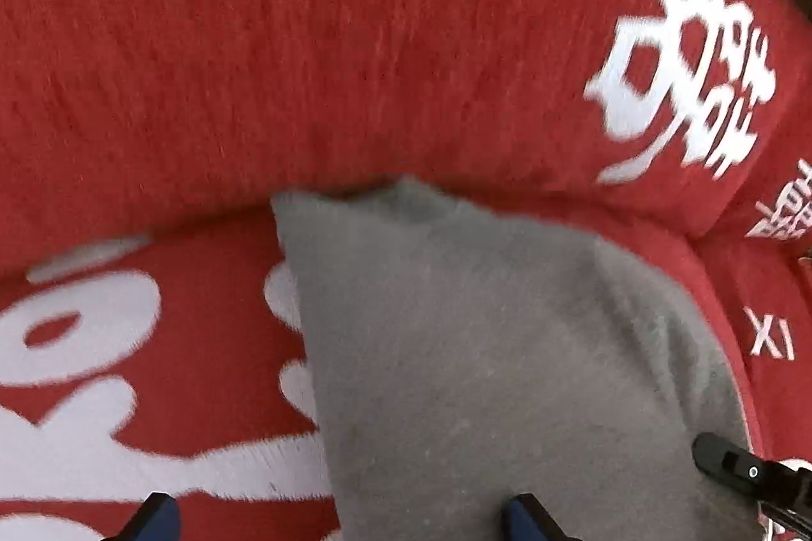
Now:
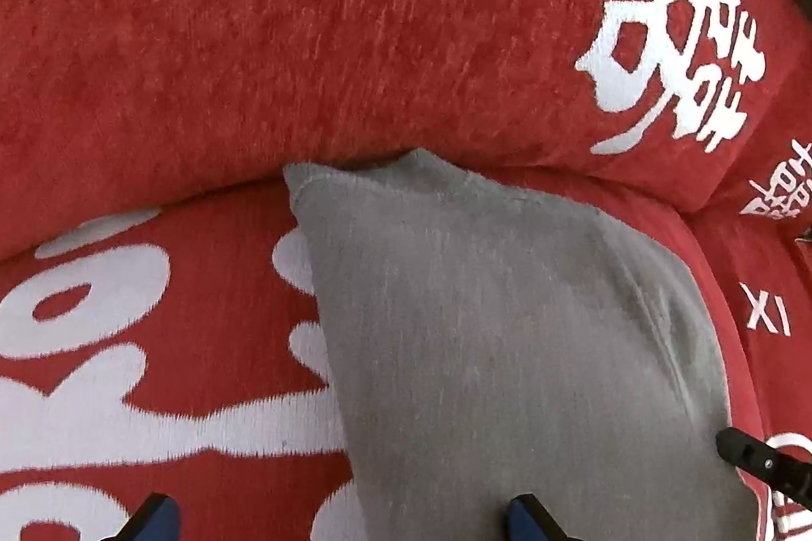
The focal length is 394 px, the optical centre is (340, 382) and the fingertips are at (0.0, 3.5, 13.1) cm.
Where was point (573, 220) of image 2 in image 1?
[570, 248]
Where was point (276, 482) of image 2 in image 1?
[266, 526]
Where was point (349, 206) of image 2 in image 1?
[340, 235]
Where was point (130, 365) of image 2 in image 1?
[120, 400]
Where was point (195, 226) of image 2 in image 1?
[186, 257]
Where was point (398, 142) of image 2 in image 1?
[395, 169]
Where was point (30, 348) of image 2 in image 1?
[21, 376]
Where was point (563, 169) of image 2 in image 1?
[566, 196]
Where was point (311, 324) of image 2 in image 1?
[302, 364]
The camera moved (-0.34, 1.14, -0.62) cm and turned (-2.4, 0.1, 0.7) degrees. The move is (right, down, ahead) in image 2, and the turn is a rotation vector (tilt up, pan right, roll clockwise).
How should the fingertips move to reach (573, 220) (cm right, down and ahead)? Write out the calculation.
Same point in image 1: (570, 248)
Lens distortion: too large to triangulate
Depth ≈ 16.7 cm
Right of the camera ≈ 12.2 cm
Down from the camera ≈ -8.5 cm
From the fingertips = (right, down, depth) - fingertips = (12.2, -8.5, 16.7) - (0.0, 3.5, 13.1) = (12.2, -12.0, 3.6) cm
Between the fingers? no
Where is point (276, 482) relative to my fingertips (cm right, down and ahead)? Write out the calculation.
Same point in image 1: (266, 526)
Lens distortion: too large to triangulate
Depth ≈ 16.5 cm
Right of the camera ≈ -2.8 cm
Down from the camera ≈ 4.3 cm
From the fingertips = (right, down, depth) - fingertips = (-2.8, 4.3, 16.5) - (0.0, 3.5, 13.1) = (-2.8, 0.8, 3.4) cm
Between the fingers? no
